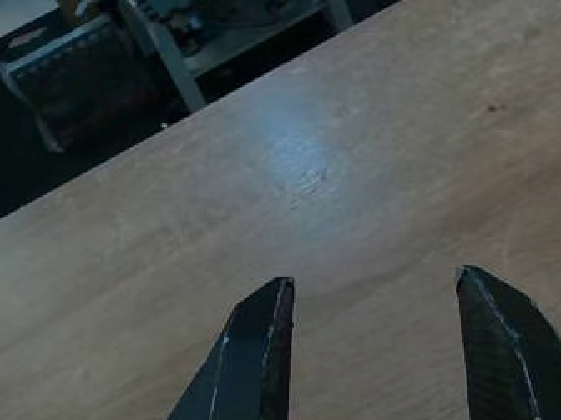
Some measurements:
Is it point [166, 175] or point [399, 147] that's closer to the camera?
point [399, 147]
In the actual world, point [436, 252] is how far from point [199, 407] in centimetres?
24.4
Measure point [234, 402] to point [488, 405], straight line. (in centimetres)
3.4
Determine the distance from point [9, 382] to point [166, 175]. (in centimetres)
15.6
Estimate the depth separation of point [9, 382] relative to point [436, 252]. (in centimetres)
4.7
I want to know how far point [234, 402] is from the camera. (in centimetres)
7.6
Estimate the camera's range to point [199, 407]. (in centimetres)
7.6
